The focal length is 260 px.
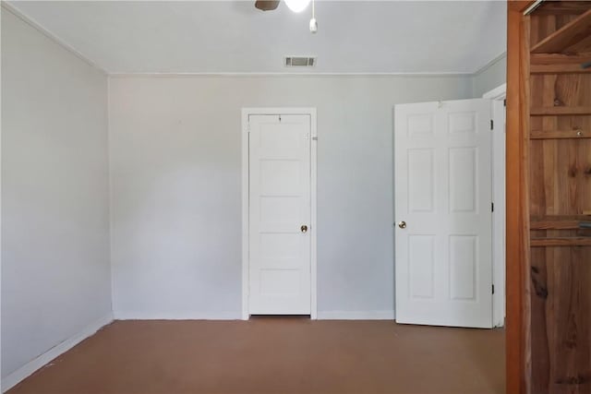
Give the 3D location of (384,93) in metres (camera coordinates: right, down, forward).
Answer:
(0.90, -1.05, 2.68)

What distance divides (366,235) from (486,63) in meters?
1.94

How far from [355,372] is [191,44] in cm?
280

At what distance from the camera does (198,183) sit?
2686 mm

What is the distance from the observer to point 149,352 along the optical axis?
213 centimetres

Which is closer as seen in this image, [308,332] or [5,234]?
[5,234]

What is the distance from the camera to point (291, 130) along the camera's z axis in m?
2.67

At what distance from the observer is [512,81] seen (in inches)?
59.9

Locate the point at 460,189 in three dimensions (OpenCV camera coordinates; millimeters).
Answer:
(1547, -69, 2479)

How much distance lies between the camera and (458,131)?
2.47m

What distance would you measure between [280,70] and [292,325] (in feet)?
8.12

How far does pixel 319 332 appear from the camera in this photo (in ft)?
7.93

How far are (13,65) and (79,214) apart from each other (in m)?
1.17

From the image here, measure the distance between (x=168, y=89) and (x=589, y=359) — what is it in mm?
3777

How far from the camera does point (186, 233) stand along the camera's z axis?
2693mm

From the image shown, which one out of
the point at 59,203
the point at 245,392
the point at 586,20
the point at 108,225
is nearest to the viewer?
the point at 586,20

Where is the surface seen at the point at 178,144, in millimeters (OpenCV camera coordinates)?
(-1189, -536, 2688)

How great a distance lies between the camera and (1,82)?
1698mm

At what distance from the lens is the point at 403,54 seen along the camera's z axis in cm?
229

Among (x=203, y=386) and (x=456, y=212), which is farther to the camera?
(x=456, y=212)

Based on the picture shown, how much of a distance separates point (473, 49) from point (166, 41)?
8.22ft

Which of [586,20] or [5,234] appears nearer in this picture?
[586,20]

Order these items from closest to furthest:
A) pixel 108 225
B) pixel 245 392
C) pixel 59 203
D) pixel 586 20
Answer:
pixel 586 20, pixel 245 392, pixel 59 203, pixel 108 225
